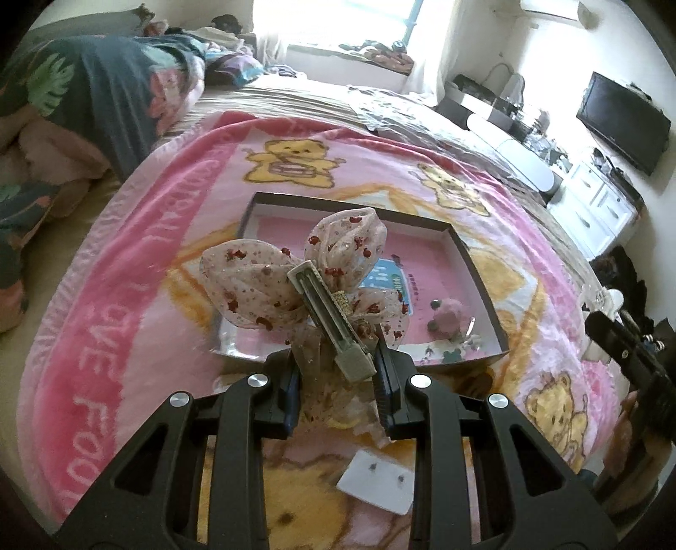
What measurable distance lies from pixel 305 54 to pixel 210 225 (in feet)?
8.60

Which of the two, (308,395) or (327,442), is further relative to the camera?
(327,442)

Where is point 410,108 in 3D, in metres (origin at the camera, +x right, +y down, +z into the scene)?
(0.419, -0.922, 1.250)

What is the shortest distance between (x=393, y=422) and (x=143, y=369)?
230mm

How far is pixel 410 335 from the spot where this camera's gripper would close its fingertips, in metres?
0.17

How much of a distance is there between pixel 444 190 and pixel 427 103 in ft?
7.47

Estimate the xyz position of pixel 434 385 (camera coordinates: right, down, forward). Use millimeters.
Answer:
(32, 37, 75)

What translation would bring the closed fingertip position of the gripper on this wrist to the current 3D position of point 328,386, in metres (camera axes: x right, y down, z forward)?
(-0.003, 0.009, -0.039)

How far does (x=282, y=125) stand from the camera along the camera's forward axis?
555 mm

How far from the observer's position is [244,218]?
28.5 centimetres

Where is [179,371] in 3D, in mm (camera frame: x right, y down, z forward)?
(-141, 90, 189)

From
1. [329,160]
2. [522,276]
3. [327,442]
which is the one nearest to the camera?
[327,442]

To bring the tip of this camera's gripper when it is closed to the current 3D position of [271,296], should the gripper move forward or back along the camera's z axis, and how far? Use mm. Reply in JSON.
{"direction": "back", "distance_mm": 37}

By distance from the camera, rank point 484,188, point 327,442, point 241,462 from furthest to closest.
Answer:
point 484,188, point 327,442, point 241,462

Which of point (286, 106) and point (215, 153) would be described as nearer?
point (215, 153)

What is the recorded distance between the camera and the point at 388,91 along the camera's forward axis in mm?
1403

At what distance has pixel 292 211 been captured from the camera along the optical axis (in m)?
0.35

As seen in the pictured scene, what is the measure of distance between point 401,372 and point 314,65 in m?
2.85

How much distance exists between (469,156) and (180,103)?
88.7 cm

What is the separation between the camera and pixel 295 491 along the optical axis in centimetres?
14.4

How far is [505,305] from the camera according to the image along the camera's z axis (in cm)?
34.5

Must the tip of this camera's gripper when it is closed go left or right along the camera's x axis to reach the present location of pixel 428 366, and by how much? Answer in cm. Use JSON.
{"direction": "right", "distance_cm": 8.1}

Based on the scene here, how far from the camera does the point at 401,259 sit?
13.86 inches

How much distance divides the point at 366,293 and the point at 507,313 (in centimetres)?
34.5

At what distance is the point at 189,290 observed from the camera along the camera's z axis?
0.815 ft

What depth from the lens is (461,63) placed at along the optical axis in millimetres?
1937
